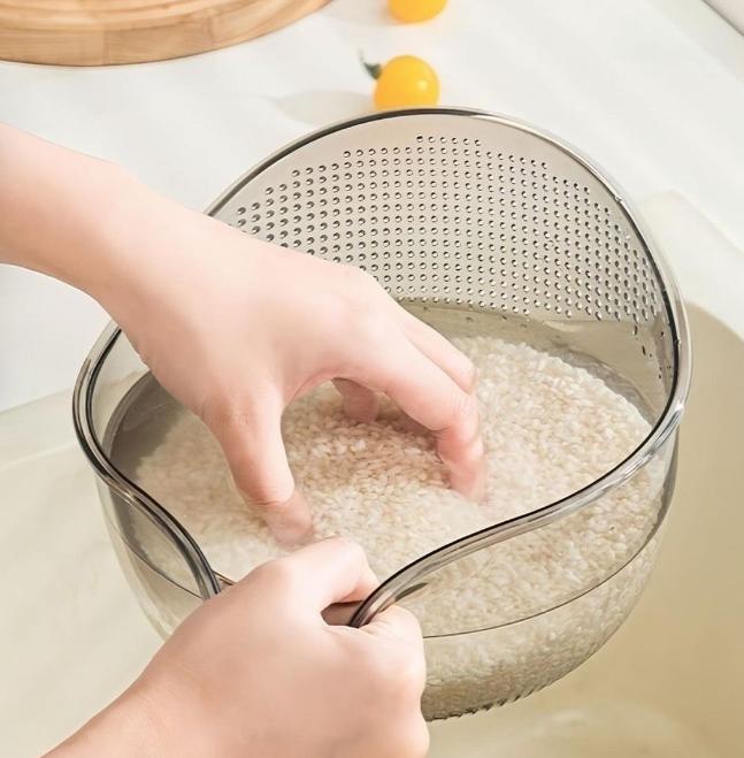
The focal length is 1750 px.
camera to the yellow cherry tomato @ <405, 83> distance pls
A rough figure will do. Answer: The distance between the lens and the yellow cherry tomato @ <405, 83> is 30 in.
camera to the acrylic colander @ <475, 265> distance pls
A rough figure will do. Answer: The distance between the lens and the acrylic colander @ <475, 265> is 27 in.
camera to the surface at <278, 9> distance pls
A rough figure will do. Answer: The distance between the lens and the surface at <278, 9> is 33 in.
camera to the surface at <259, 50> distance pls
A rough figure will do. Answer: The distance between the lens and the surface at <259, 50> is 33 in.
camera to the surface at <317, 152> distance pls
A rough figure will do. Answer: The distance between the lens and the surface at <317, 152> is 26 in.
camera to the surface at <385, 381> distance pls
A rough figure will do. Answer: The distance between the lens and the surface at <385, 381> is 23 in.
